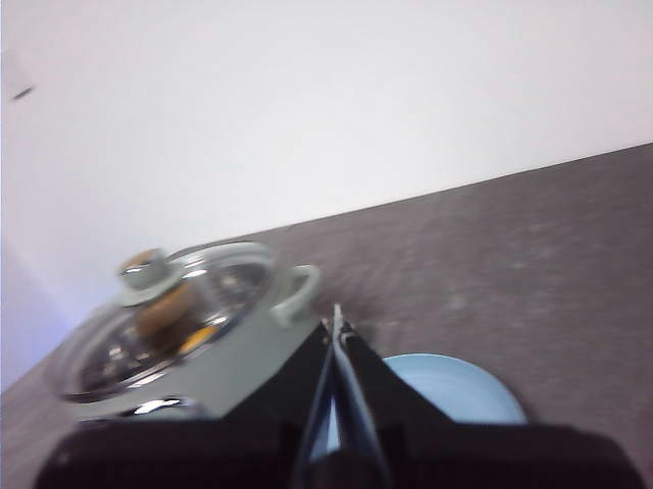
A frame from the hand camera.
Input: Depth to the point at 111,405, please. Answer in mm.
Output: That's 353 millimetres.
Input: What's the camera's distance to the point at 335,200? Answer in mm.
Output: Around 886 millimetres.
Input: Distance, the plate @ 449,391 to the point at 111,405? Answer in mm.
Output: It comes to 269 millimetres.
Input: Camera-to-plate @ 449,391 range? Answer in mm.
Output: 389 millimetres or so.
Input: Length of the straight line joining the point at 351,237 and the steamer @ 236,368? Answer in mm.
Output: 428 millimetres
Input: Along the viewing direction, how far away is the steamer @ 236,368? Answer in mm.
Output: 371 millimetres or so.
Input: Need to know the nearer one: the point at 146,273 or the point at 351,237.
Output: It looks like the point at 146,273 is nearer.
